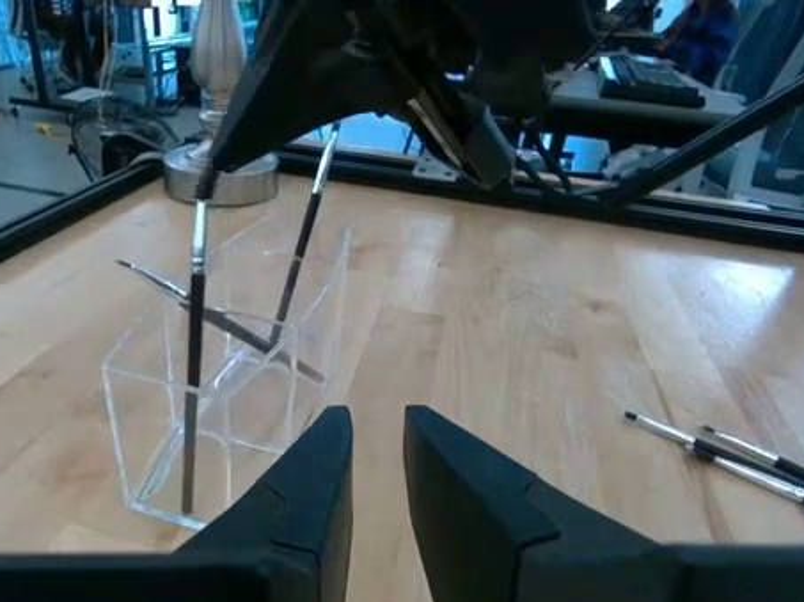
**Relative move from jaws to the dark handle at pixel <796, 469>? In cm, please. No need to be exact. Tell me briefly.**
24 centimetres to the right, 12 centimetres down and 16 centimetres forward to get there.

